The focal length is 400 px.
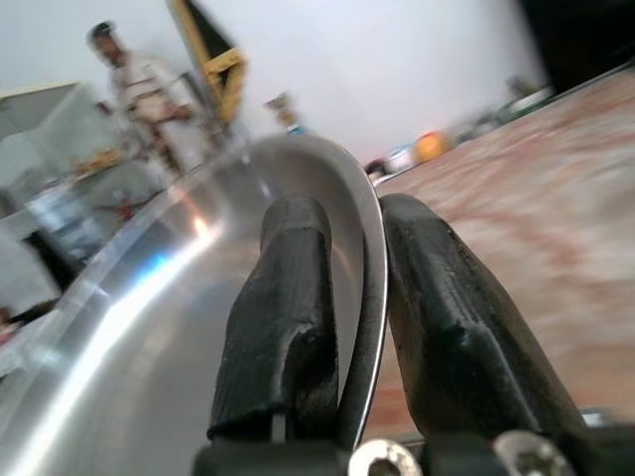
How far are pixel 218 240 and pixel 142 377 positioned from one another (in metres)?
0.074

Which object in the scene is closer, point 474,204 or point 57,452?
point 57,452

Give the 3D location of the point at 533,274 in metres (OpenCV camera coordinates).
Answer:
(0.186, 0.032, 0.341)

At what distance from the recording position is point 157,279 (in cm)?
21.0

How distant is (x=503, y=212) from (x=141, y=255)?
1.312 ft

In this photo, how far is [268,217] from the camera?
0.094m

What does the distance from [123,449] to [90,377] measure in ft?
0.144

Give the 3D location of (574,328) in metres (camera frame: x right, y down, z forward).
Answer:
(0.173, 0.061, 0.266)

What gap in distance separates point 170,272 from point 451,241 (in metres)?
0.171

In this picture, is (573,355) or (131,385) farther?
(573,355)

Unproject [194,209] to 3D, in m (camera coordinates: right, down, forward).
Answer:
(-0.062, -0.014, 0.204)

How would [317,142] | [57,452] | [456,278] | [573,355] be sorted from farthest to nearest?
[573,355], [57,452], [317,142], [456,278]

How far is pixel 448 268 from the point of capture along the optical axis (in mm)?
66

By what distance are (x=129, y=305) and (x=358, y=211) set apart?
0.529 ft

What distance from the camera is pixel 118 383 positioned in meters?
0.190

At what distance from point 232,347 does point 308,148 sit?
91mm

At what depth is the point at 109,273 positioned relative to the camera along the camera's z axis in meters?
0.208

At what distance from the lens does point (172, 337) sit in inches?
7.67

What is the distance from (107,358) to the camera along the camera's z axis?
197 mm

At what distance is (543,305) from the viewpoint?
30.1cm

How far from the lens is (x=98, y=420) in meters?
0.179

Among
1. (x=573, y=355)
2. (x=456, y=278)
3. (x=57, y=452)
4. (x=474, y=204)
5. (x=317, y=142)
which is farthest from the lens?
(x=474, y=204)

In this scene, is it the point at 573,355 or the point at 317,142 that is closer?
the point at 317,142
